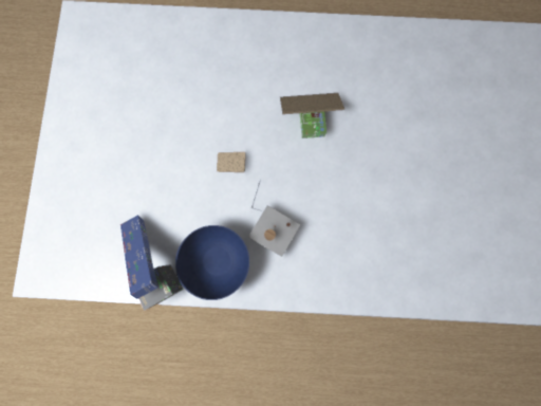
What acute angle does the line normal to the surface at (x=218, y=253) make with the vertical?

1 degree

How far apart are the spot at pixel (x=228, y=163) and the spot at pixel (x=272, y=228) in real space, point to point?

21.5 centimeters

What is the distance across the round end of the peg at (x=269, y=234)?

2.8 centimeters

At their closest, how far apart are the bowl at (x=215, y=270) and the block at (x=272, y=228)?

2.3 centimeters

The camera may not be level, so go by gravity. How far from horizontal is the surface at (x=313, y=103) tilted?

33 degrees

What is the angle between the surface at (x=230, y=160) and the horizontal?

12 degrees

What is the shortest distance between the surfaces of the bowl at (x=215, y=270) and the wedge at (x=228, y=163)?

15.9 centimeters

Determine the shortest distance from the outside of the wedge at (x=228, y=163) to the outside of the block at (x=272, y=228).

11.1 centimeters

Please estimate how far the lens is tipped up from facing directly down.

9 degrees

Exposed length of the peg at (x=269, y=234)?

2.0 centimeters

